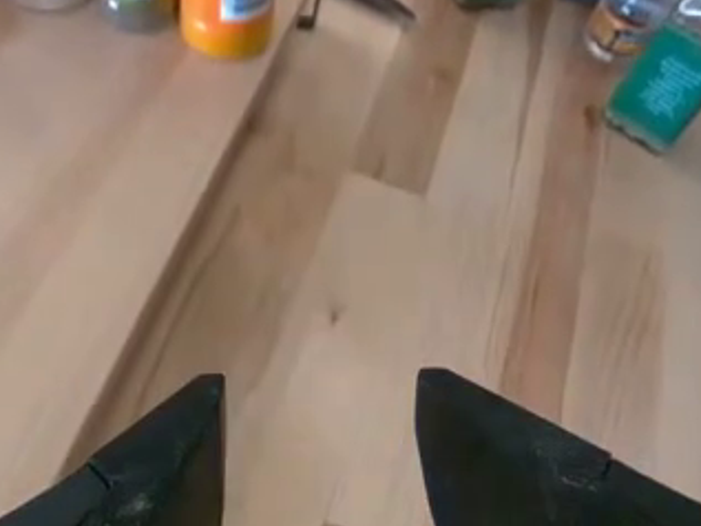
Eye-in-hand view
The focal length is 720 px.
Along the optical axis, the spot at (348, 116) is offset behind the spot at (421, 520) by 12 cm.
The photo places the spot at (556, 158) at a depth of 43 cm.
The distance between the lens and the spot at (660, 98) is 42 cm.
